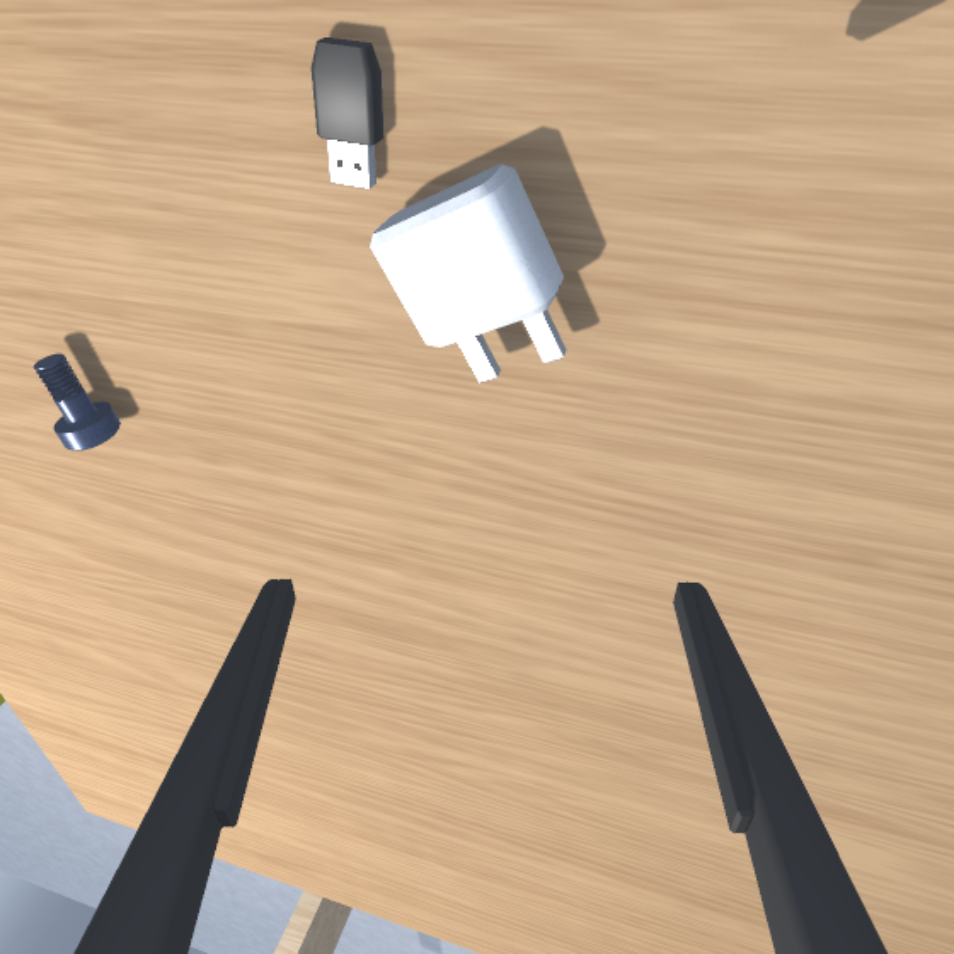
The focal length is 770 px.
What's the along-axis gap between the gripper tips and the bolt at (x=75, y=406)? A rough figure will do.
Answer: approx. 158 mm
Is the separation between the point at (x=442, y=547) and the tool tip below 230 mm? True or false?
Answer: true
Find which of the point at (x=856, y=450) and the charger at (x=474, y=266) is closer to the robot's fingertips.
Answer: the charger at (x=474, y=266)
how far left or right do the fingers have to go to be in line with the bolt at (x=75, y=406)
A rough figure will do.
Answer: 158 mm left
